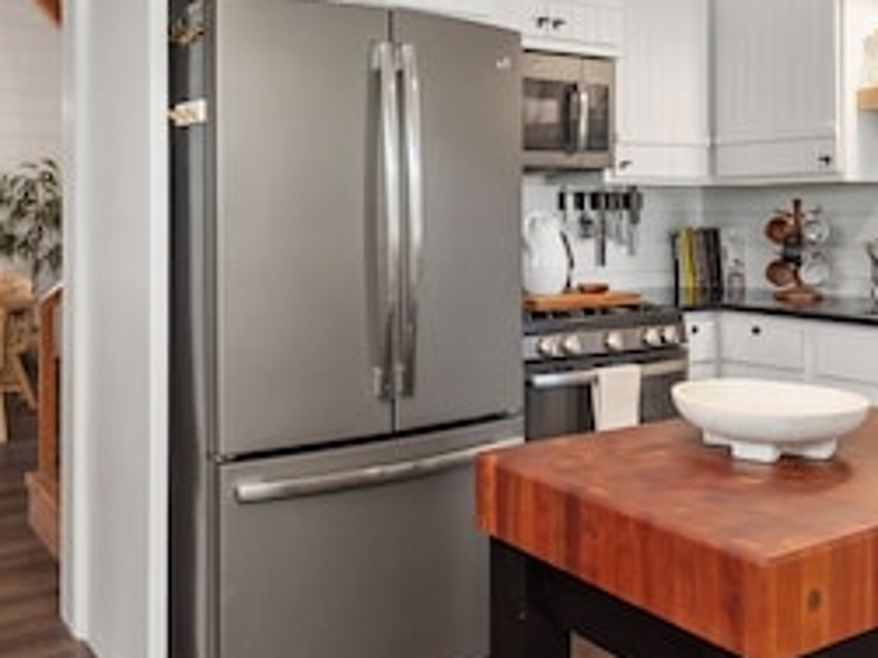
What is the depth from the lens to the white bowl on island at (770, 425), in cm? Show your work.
Edge pixels: (672, 398), (869, 413)
Real size across the view ≈ 31.2 cm
Size in pixels = √((869 − 672)² + (413 − 398)²) = 198 px
Focal length ≈ 1030 px
Distance = focal length × real size ÷ size in pixels = 1030 × 31.2 ÷ 198 = 162.3 cm
